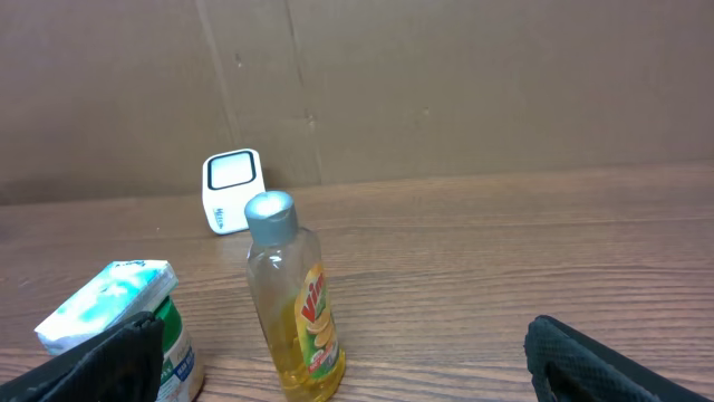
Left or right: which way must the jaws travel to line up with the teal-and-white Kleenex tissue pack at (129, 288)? left
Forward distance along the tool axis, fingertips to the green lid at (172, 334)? 12.7 cm
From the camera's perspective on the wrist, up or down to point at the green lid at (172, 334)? down
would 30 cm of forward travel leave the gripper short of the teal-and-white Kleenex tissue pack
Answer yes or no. no
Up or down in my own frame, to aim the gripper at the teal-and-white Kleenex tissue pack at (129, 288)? down
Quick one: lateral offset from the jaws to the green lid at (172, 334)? 13.5 cm left
